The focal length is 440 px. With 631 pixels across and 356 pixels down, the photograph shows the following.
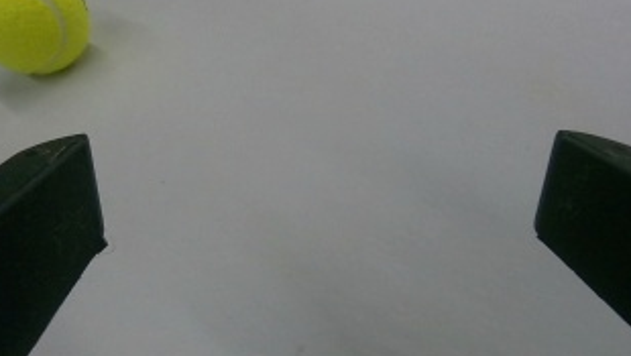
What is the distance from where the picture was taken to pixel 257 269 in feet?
0.579

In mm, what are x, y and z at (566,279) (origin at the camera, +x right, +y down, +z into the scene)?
(91, 37, 168)

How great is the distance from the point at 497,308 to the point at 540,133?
0.291ft

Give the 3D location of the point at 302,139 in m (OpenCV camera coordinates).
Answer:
(-0.007, -0.019, 0.217)

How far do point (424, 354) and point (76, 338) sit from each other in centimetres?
12.6

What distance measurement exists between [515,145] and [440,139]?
0.032 meters

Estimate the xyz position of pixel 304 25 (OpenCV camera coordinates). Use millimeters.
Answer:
(-8, -98, 280)

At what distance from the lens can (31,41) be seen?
8.99 inches

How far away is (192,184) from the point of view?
0.671 ft

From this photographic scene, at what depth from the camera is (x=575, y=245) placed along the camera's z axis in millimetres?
84

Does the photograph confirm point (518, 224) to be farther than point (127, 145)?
No

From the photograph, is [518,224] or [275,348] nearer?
[275,348]

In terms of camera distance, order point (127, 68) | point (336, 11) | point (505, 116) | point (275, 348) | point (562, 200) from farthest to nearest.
point (336, 11) > point (127, 68) > point (505, 116) > point (275, 348) > point (562, 200)

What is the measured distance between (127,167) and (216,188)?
5.0cm

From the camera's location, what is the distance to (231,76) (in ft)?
0.829

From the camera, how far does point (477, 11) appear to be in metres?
0.270

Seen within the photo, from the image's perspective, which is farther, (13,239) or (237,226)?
(237,226)

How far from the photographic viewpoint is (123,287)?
173 millimetres

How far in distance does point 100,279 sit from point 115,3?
232 millimetres

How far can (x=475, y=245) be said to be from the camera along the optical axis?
0.178m

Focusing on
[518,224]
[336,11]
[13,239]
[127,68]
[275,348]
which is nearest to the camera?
[13,239]

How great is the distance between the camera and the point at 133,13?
305 millimetres

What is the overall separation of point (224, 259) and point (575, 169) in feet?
0.435
